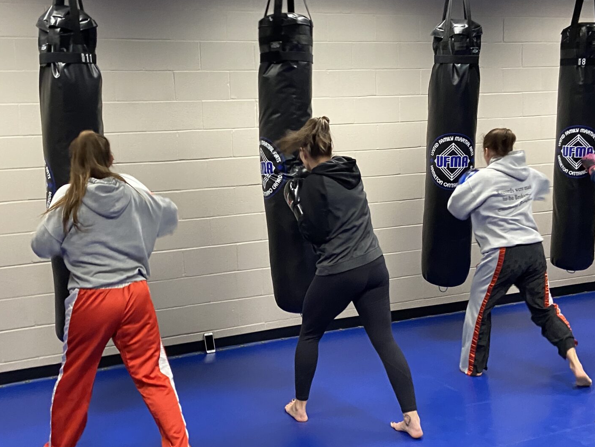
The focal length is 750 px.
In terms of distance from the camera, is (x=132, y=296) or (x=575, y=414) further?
(x=575, y=414)

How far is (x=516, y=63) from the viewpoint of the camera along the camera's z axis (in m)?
5.72

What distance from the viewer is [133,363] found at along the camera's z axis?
3.09 m

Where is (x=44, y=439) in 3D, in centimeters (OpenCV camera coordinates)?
(-121, 103, 353)

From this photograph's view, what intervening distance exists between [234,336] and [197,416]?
3.83ft

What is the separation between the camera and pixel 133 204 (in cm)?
308

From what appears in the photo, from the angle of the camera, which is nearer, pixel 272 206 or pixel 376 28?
pixel 272 206

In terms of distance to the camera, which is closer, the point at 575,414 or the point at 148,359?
the point at 148,359

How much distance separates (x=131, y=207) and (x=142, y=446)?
1155 millimetres

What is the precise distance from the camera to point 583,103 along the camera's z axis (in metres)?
4.52

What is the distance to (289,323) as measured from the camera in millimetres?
5107

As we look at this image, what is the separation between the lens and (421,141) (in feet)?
17.8

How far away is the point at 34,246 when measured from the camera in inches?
120

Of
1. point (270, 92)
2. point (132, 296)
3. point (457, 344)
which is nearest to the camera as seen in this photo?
point (132, 296)

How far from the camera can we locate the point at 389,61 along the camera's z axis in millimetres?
5247

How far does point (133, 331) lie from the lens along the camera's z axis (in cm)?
307

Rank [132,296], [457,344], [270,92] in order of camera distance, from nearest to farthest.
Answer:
1. [132,296]
2. [270,92]
3. [457,344]

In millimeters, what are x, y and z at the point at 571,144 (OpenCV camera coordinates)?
(1646, -475, 4563)

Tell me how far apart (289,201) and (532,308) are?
160 centimetres

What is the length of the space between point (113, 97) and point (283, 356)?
1.90m

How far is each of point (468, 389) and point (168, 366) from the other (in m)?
1.72

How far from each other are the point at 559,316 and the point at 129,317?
2.41 m

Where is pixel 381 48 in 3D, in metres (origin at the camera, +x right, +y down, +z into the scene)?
(0.58, -1.21, 5.20)
